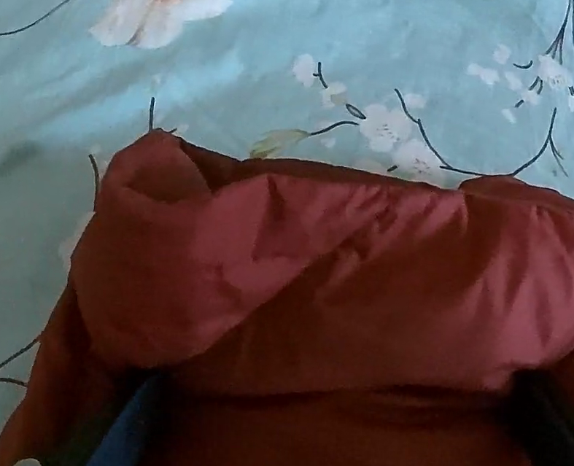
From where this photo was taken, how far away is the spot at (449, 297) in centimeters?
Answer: 9.5 centimetres.
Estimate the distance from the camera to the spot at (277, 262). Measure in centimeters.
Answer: 10.3 centimetres.
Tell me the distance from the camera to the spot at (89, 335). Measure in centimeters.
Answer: 10.8 centimetres.
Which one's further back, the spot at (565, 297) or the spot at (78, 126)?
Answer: The spot at (78, 126).
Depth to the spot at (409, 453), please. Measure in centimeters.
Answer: 9.5 centimetres.
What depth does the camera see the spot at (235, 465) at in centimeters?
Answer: 10.0 centimetres.
